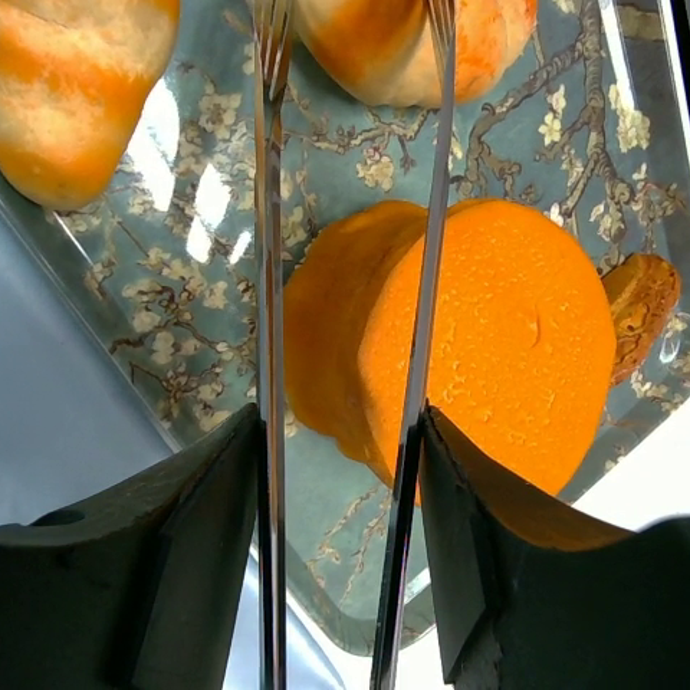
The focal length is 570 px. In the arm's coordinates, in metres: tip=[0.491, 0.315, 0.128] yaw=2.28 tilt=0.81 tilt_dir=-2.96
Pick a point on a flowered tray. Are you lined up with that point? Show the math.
Flowered tray: at (575, 137)
Spot straight below the gripper: (236, 346)
Error right in the image ≈ 0.181 m
Error up in the image ≈ 0.097 m
Image right, in the arm's axes = (cos(yaw), sin(yaw)) = (cos(2.28), sin(2.28)) = (-0.651, 0.759)
Image up, in the arm's axes = (-sin(yaw), cos(yaw)) = (-0.759, -0.651)
Move = error right × image right + error up × image up = 0.181 × (-0.651, 0.759) + 0.097 × (-0.759, -0.651) = (-0.191, 0.074) m
Goal = tip + move = (0.491, 0.315) + (-0.191, 0.074) = (0.300, 0.389) m
Length of the move = √((-0.191)² + 0.074²) = 0.205 m
Lined up (within 0.02 m)? 0.205 ≥ 0.02, so no
